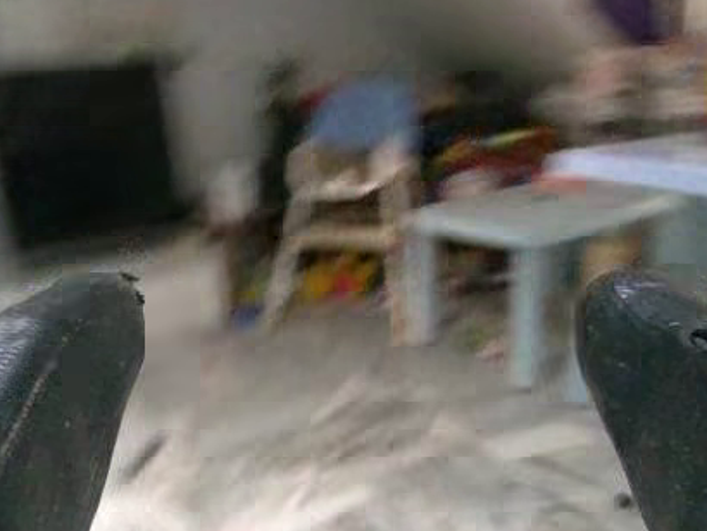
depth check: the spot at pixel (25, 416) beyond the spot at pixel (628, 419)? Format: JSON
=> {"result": false}
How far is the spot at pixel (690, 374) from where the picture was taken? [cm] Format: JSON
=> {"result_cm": 7.7}
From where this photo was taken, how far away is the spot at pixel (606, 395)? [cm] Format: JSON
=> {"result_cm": 9.9}
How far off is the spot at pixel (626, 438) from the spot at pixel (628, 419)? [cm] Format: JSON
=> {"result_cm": 0.5}
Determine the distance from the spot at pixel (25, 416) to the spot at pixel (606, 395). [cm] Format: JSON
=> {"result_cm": 7.4}
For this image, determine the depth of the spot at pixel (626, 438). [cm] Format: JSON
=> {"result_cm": 9.6}
